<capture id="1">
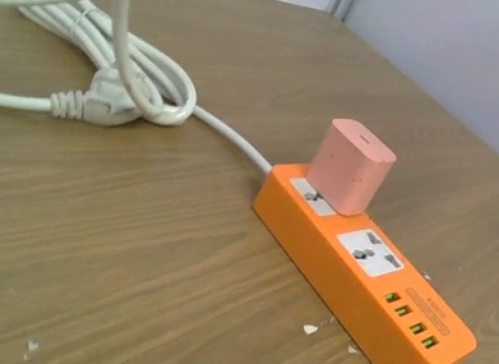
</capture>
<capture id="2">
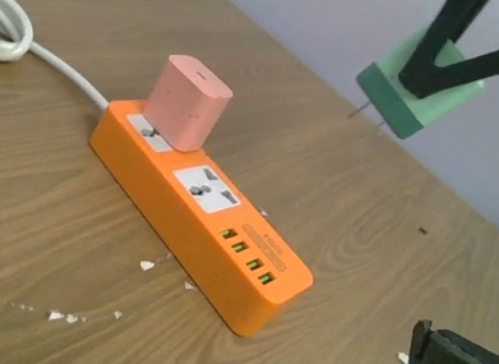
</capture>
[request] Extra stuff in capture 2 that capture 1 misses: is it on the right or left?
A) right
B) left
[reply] A) right
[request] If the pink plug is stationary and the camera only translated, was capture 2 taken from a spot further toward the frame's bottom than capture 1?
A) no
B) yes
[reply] B) yes
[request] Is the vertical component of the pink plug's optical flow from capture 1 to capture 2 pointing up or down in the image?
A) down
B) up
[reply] B) up
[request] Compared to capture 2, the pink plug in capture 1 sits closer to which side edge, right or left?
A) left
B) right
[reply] B) right
